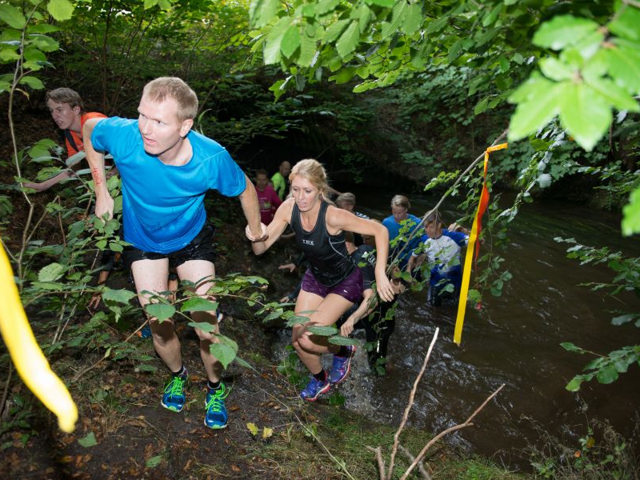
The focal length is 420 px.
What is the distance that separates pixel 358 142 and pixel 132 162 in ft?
41.1

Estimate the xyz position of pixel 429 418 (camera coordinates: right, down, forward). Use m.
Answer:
(1.23, 2.01, 4.73)

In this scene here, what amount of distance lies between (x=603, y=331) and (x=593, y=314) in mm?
612

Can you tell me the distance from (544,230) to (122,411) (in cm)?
1161

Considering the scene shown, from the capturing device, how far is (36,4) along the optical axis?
209cm

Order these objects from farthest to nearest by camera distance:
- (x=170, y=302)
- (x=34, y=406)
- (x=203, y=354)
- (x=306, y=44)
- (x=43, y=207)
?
(x=43, y=207) > (x=203, y=354) > (x=34, y=406) > (x=170, y=302) > (x=306, y=44)

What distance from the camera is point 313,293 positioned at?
4223 millimetres

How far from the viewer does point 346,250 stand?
4.07 metres

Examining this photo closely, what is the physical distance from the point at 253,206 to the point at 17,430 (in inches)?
78.1

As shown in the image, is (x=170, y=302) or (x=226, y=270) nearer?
(x=170, y=302)

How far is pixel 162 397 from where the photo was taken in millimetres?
3273

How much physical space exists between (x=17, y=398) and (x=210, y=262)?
1.42 metres

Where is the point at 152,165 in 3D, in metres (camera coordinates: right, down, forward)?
(-1.05, -0.47, 2.63)

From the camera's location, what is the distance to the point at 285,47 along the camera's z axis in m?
1.31

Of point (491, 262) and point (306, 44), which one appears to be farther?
point (491, 262)

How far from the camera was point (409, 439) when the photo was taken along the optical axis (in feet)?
12.7

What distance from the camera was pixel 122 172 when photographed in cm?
269

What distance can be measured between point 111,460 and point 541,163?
3.27m

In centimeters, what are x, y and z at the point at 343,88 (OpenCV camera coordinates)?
(75, -483, 1334)

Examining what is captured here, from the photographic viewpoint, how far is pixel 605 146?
21.7 feet

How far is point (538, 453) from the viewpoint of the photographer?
414 cm

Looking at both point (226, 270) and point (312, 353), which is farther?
point (226, 270)

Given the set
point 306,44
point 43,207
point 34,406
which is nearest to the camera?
point 306,44
